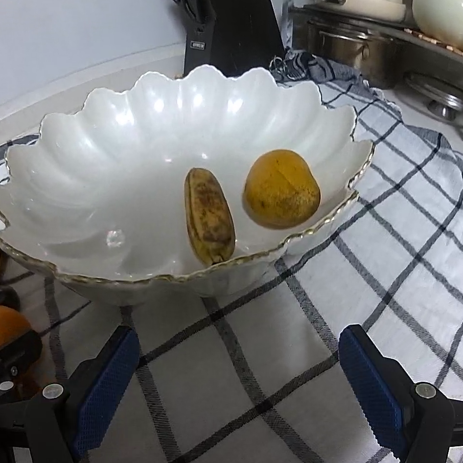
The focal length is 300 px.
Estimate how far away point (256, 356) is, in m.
0.16
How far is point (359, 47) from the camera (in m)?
0.40
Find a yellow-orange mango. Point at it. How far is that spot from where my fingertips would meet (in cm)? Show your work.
Where the fingertips would meet: pixel (240, 329), depth ≈ 12.9 cm
Yellow-orange mango: pixel (281, 189), depth ≈ 18.1 cm
Ahead = object depth - fingertip depth = 18.1 - 12.9 = 5.2 cm
Right of the fingertips ≈ 2.5 cm
Down from the fingertips ≈ -7.1 cm
Distance = √(ahead² + right² + down²) = √(5.2² + 2.5² + (-7.1)²) = 9.1 cm
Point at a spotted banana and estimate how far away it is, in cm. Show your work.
Location: (209, 217)
Edge pixels: (186, 220), (230, 211)
Size in pixels = √((230 - 186)² + (220 - 211)²) = 45 px
Actual size ≈ 2.8 cm
Distance = focal length × actual size / size in pixels = 300 × 2.8 / 45 = 18.7 cm
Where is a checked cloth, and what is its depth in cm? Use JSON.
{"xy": [453, 252], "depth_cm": 20.4}
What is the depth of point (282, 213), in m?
0.18
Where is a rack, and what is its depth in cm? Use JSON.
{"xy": [371, 22], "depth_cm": 35.4}
